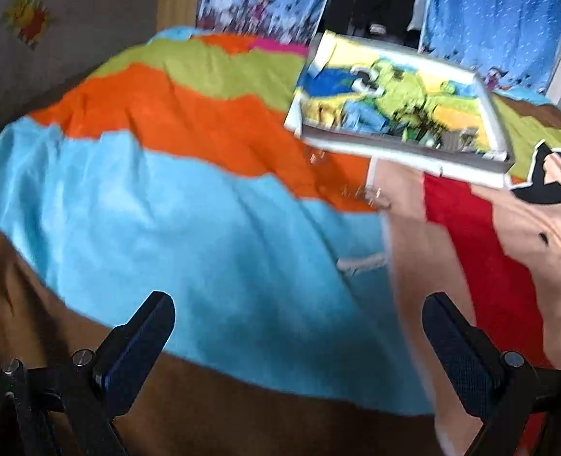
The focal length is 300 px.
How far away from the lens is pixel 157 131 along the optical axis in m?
0.332

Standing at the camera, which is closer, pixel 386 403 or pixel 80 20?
pixel 386 403

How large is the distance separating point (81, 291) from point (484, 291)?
0.363 m

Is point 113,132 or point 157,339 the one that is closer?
point 157,339

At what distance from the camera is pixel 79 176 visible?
0.265 meters

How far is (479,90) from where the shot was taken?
444mm

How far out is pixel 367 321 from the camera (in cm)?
22.0

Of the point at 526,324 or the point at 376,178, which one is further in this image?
the point at 376,178

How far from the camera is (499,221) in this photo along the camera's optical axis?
1.107 feet

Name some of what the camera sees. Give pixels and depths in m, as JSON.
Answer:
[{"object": "bedspread", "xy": [179, 213], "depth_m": 0.254}, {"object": "tray", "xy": [405, 155], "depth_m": 0.384}]

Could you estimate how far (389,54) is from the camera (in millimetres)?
473

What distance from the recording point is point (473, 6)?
741 millimetres

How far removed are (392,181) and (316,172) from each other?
117 mm

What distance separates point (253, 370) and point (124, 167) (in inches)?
9.11

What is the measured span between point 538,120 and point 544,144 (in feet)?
0.380

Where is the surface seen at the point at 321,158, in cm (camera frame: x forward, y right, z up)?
(35.9, 5.1, 8.5)

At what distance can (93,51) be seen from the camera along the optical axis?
1564 millimetres

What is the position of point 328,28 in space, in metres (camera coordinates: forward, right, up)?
(1.032, 0.197, 0.837)
